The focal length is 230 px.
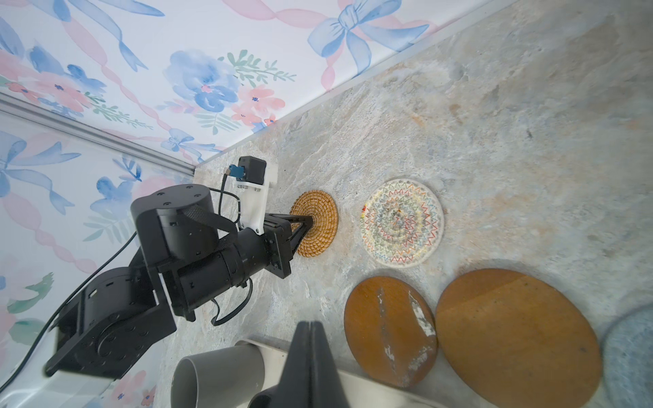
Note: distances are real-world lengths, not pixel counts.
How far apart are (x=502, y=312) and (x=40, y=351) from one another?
1.337 ft

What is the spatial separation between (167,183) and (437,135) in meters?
0.80

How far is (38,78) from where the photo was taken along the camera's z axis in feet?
1.55

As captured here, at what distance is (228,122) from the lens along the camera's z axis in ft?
1.89

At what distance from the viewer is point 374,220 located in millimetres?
315

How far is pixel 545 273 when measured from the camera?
20.3 cm

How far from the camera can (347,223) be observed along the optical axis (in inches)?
13.54

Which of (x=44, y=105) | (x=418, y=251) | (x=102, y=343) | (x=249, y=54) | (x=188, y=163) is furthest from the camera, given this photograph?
(x=188, y=163)

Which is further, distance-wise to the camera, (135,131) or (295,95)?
(135,131)

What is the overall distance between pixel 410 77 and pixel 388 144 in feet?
0.32

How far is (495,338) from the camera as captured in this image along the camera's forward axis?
20.7 centimetres

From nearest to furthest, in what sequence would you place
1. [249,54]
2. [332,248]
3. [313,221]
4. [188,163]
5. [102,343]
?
1. [102,343]
2. [332,248]
3. [313,221]
4. [249,54]
5. [188,163]

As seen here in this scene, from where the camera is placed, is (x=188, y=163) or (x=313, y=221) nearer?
(x=313, y=221)

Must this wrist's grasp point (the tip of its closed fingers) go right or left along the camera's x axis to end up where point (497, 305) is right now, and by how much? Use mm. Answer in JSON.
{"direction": "right", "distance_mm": 175}

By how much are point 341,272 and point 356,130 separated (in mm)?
211

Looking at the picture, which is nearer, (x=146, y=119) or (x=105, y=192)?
(x=146, y=119)

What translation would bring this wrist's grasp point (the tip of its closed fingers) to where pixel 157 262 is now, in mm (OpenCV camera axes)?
(-141, 1, 121)

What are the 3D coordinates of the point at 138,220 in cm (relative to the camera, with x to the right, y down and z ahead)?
(-14.6, 1.3, 19.7)

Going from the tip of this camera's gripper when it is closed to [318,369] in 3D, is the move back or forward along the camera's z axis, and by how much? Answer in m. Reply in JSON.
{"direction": "back", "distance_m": 0.027}

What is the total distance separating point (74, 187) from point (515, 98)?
0.91 meters

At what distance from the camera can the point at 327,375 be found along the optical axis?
0.07 m

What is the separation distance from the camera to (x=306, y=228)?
367 millimetres

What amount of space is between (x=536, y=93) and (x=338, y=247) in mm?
276

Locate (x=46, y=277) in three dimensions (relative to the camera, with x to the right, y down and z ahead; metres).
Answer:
(-0.619, 0.162, 0.537)

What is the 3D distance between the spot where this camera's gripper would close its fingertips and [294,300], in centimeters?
29.8

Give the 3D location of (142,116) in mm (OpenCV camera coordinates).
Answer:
(-415, -205, 573)

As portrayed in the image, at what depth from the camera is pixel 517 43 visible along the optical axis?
0.835 ft
